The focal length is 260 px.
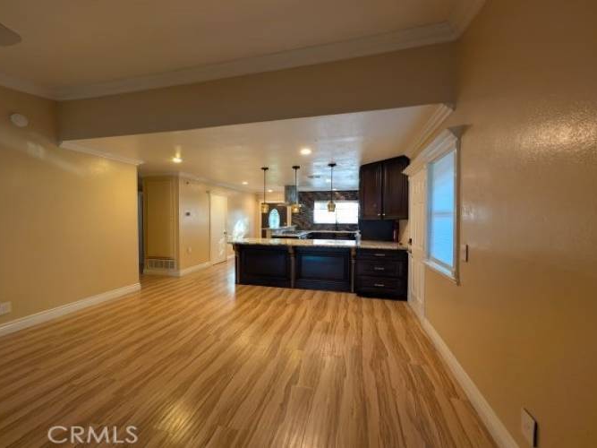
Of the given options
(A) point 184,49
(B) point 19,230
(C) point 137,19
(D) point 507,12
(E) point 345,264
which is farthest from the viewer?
(E) point 345,264

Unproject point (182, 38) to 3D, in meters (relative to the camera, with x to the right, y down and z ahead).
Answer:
(-1.00, -1.58, 2.17)

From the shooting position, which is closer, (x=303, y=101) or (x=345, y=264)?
(x=303, y=101)

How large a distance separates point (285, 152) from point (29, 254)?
11.5 ft

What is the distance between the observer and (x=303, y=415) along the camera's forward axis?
1.77 metres

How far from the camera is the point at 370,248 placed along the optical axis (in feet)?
14.5

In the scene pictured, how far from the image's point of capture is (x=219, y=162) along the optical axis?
470cm

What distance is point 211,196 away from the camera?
701cm

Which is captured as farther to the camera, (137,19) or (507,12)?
(137,19)

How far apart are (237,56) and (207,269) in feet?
17.4

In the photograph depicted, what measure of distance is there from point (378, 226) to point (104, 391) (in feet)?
15.9

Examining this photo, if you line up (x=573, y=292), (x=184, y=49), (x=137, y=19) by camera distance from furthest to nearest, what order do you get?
(x=184, y=49), (x=137, y=19), (x=573, y=292)

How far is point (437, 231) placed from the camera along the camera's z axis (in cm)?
298

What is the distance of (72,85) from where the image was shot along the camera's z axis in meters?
2.90

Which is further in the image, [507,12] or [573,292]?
[507,12]

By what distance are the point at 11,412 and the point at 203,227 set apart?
521 centimetres

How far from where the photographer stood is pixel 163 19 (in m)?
1.95

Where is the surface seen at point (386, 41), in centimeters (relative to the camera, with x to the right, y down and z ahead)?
(73, -155, 231)

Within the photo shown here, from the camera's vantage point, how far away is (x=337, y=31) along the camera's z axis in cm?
221

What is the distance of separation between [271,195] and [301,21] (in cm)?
878

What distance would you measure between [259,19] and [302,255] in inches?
146

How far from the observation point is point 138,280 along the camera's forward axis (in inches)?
179

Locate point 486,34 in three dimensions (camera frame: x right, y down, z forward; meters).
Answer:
(1.21, -1.23, 1.82)
